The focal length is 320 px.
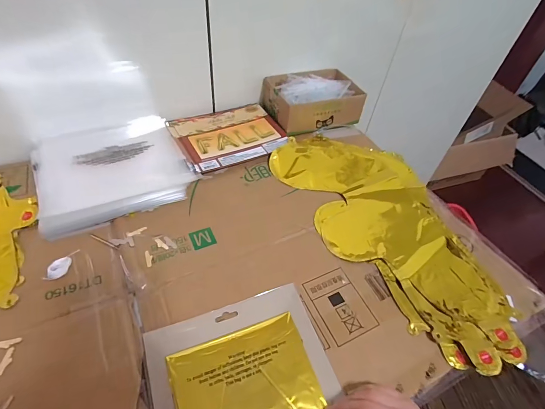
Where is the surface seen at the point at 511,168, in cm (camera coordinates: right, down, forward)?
(142.7, -21.2, 189.7)

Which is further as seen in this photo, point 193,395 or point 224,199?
point 224,199

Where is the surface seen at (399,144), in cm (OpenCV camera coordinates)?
(60.4, -28.6, 150.6)

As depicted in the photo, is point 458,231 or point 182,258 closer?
point 182,258

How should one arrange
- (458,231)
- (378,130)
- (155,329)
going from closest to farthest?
(155,329) → (458,231) → (378,130)

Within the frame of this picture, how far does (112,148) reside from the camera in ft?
1.861

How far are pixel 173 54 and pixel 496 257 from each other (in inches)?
26.55

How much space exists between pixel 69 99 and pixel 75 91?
18 mm

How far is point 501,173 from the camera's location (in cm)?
196.0

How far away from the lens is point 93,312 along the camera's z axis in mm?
383

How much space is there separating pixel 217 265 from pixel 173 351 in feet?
0.397

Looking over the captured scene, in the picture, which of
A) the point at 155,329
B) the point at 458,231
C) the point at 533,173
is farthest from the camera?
the point at 533,173

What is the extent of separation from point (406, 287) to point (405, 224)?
0.376 ft

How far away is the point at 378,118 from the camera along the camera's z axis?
1498mm

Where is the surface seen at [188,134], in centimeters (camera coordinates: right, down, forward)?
(-16.6, -13.7, 62.4)

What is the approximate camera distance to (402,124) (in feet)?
4.744

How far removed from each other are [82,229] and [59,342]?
0.541 ft

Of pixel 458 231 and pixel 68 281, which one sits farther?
pixel 458 231

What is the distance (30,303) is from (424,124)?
56.86 inches

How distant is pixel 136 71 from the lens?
0.607m

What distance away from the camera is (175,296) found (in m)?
0.407

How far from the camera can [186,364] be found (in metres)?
0.351

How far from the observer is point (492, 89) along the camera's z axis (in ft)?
5.441
